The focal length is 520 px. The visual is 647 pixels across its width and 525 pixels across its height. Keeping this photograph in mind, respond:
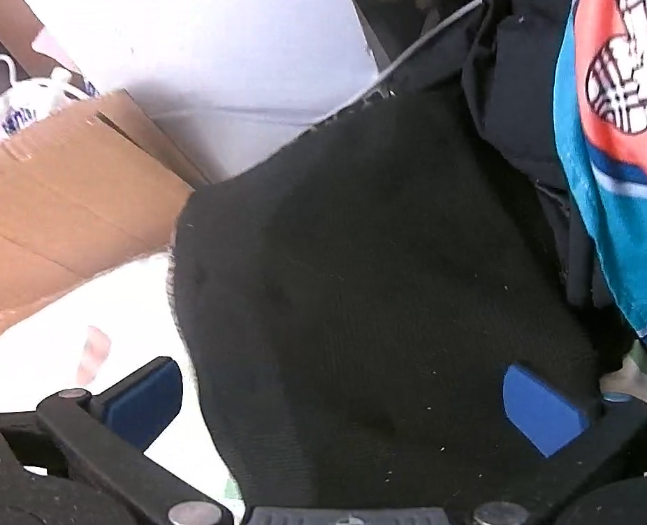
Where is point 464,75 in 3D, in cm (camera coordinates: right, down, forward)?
(12.2, -16.4, 41.9)

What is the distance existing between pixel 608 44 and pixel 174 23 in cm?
33.1

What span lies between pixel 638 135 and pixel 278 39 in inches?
12.26

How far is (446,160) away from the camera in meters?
0.40

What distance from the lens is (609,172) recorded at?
241mm

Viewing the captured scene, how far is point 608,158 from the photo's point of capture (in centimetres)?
23.8

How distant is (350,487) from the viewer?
314mm

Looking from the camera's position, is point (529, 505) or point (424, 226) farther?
point (424, 226)

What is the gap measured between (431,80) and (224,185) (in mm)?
208

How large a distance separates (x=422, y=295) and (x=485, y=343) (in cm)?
5.5

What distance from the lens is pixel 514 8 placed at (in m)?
0.43

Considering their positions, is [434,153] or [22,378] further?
[22,378]

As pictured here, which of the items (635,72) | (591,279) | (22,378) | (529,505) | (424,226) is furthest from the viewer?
(22,378)

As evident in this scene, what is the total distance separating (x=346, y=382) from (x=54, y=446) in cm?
26.7

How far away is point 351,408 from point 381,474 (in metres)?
0.05

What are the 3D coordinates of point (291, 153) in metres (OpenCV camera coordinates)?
(-0.028, -0.092, 0.431)

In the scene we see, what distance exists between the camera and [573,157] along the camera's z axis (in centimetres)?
25.6

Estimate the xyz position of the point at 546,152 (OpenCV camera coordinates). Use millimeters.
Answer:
(169, -83, 361)

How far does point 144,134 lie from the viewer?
1.438 feet

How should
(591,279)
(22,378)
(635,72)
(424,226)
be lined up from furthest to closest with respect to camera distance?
1. (22,378)
2. (424,226)
3. (591,279)
4. (635,72)

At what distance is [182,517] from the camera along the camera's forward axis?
0.192 ft

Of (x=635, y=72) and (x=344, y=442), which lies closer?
(x=635, y=72)

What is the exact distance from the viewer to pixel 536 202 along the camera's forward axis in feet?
1.26
